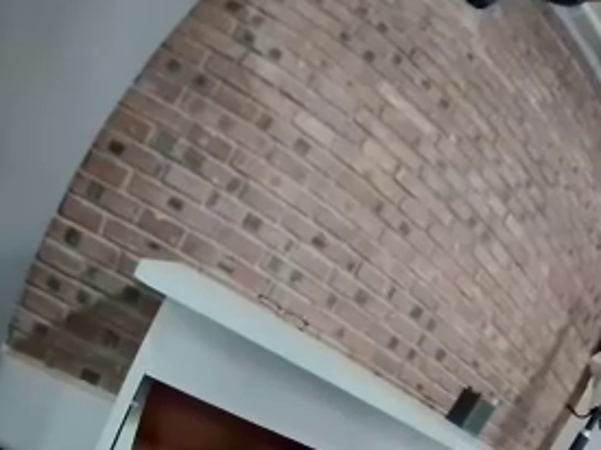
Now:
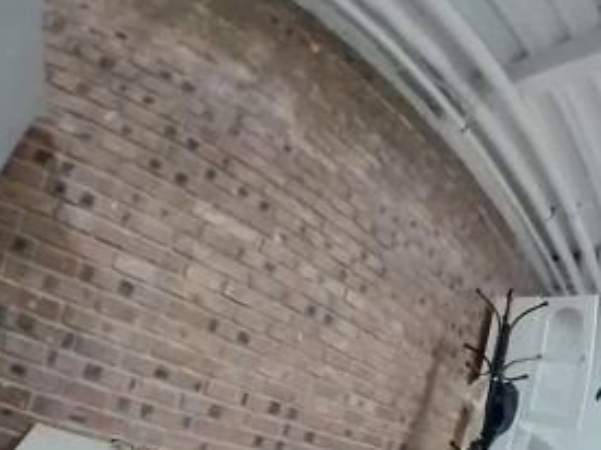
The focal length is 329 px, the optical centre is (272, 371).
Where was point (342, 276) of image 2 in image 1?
[505, 197]
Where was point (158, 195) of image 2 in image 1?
[345, 66]
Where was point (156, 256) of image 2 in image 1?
[336, 123]
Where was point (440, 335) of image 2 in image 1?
[579, 294]
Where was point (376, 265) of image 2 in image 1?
[538, 198]
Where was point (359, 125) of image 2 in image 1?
[536, 56]
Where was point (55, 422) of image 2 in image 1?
[202, 267]
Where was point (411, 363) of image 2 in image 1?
[548, 313]
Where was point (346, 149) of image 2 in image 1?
[523, 75]
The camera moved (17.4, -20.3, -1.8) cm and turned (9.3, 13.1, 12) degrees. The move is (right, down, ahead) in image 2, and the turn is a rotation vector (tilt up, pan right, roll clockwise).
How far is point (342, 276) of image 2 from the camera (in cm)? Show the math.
In image 1: (505, 197)
Lens distortion: too large to triangulate
Estimated depth ≈ 115.0 cm
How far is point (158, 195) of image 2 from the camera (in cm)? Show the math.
In image 1: (345, 66)
Lens distortion: too large to triangulate
Estimated depth ≈ 81.3 cm
